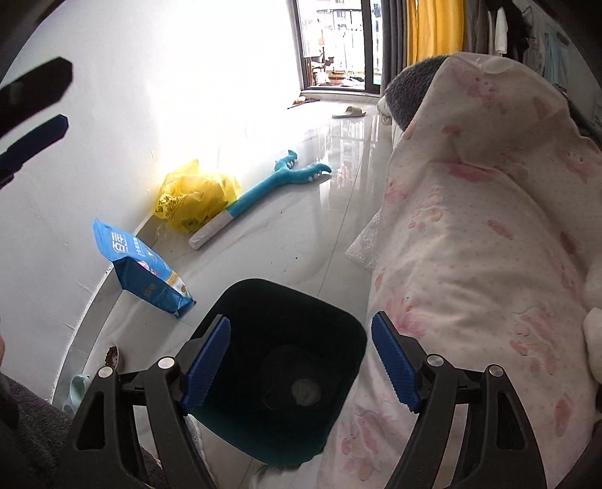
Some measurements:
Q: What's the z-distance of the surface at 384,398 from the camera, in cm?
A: The z-distance from the camera to the surface at 384,398 is 12.3 cm.
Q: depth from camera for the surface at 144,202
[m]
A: Along the camera's viewing axis, the surface at 144,202 is 0.737 m out.
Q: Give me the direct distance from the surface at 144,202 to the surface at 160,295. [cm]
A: Measured in 3D, the distance from the surface at 144,202 to the surface at 160,295 is 43.8 cm.
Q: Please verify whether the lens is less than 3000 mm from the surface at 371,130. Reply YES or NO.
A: YES
